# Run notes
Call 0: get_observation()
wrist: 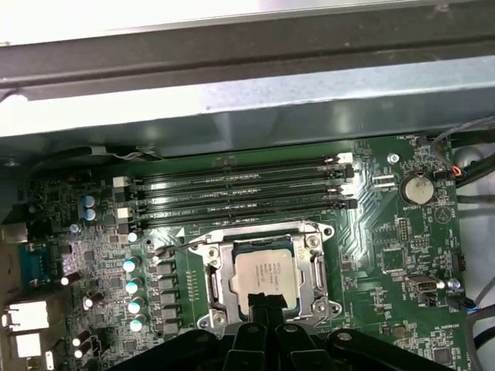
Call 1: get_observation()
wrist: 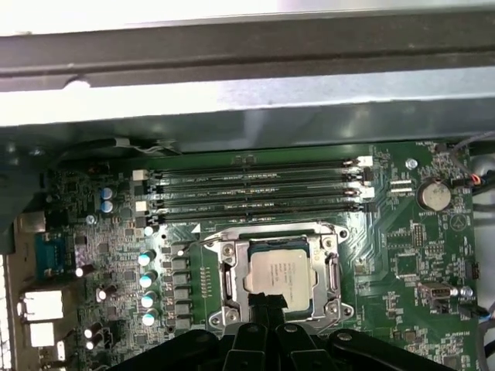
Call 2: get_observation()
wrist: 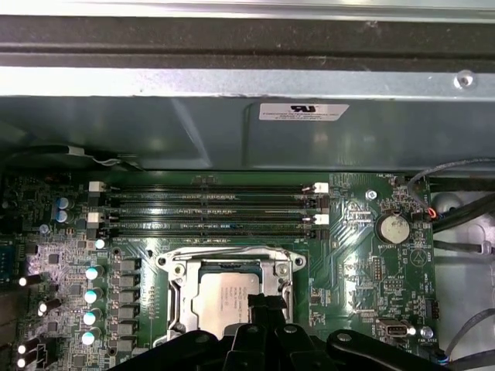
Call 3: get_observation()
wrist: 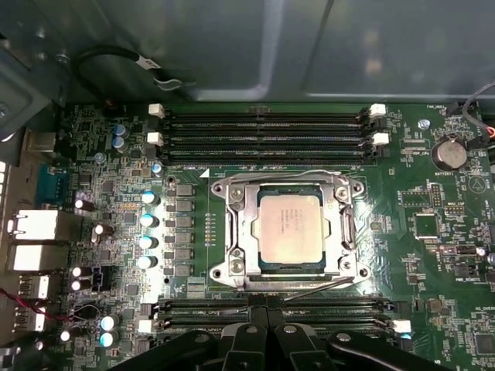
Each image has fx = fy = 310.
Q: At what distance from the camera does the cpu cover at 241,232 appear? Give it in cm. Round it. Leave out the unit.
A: 20
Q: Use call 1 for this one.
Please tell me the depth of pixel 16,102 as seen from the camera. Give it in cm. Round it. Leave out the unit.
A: 6
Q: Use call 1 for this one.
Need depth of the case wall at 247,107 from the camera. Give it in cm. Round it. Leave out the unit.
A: 7
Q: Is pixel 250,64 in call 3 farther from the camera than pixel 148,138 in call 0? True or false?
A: True
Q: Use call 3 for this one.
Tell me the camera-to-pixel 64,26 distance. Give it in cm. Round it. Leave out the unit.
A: 15
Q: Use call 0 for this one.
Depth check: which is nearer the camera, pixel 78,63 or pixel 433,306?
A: pixel 78,63
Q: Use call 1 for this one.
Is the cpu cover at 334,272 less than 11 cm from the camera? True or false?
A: False
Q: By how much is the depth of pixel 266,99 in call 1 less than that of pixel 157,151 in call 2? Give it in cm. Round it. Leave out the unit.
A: 11
